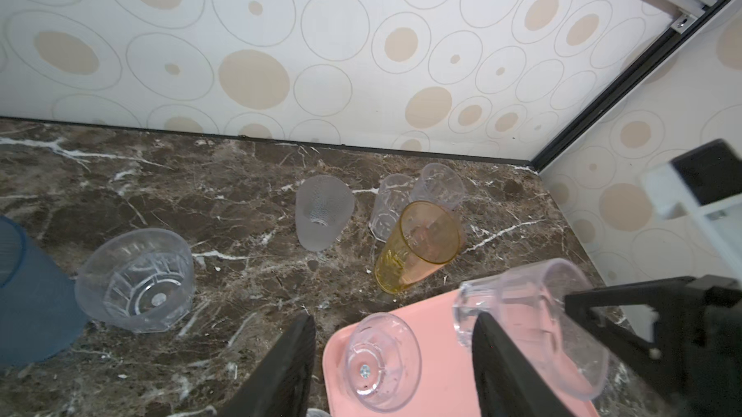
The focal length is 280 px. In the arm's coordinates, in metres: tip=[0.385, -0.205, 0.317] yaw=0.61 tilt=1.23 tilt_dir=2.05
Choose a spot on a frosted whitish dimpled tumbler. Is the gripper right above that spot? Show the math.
Frosted whitish dimpled tumbler: at (325, 196)
Going straight down, the gripper lands at: (293, 414)
Offset right in the image: about -0.014 m (measured in the arm's xy plane; from this camera angle, the point appears right of the landing spot)
Offset up in the image: about 0.219 m
Image right, in the arm's axes = (cos(yaw), sin(yaw)) = (cos(0.61), sin(0.61)) = (0.820, 0.573)
Image up, in the arm's axes = (-sin(yaw), cos(yaw)) = (-0.573, 0.820)
Move = offset right * image right + offset up * image up = -0.014 * (0.820, 0.573) + 0.219 * (-0.573, 0.820) = (-0.137, 0.172) m
Goal = tip + move = (0.385, -0.205) + (-0.137, 0.172) = (0.248, -0.033) m
Distance to move = sqrt((-0.137)^2 + 0.172^2) = 0.220 m
Lined up (within 0.02 m)? 0.220 >= 0.02, so no
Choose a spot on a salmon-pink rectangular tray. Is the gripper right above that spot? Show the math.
Salmon-pink rectangular tray: at (445, 396)
Going straight down, the gripper lands at: (293, 414)
Offset right in the image: about 0.191 m
Offset up in the image: about 0.019 m
Image right, in the arm's axes = (cos(yaw), sin(yaw)) = (cos(0.61), sin(0.61)) = (0.820, 0.573)
Image up, in the arm's axes = (-sin(yaw), cos(yaw)) = (-0.573, 0.820)
Move = offset right * image right + offset up * image up = 0.191 * (0.820, 0.573) + 0.019 * (-0.573, 0.820) = (0.146, 0.125) m
Goal = tip + move = (0.385, -0.205) + (0.146, 0.125) = (0.531, -0.080) m
Distance to move = sqrt(0.146^2 + 0.125^2) = 0.192 m
Lined up (within 0.02 m)? 0.192 >= 0.02, so no
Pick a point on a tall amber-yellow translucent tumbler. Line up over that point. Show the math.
Tall amber-yellow translucent tumbler: at (426, 239)
Going straight down, the gripper lands at: (293, 414)
Offset right in the image: about 0.129 m
Offset up in the image: about 0.171 m
Image right, in the arm's axes = (cos(yaw), sin(yaw)) = (cos(0.61), sin(0.61)) = (0.820, 0.573)
Image up, in the arm's axes = (-sin(yaw), cos(yaw)) = (-0.573, 0.820)
Move = offset right * image right + offset up * image up = 0.129 * (0.820, 0.573) + 0.171 * (-0.573, 0.820) = (0.008, 0.214) m
Goal = tip + move = (0.385, -0.205) + (0.008, 0.214) = (0.393, 0.009) m
Distance to move = sqrt(0.008^2 + 0.214^2) = 0.214 m
Lined up before the move (within 0.02 m)? 0.214 >= 0.02, so no
